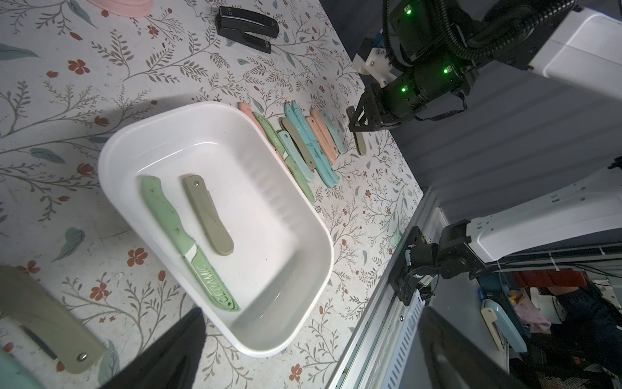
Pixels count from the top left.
- How much space is there between your fingertips and the matte green sheathed knife seen at (163, 209)?
- From the end effector fingertips to the matte green sheathed knife seen at (163, 209) it is 8.6 inches.
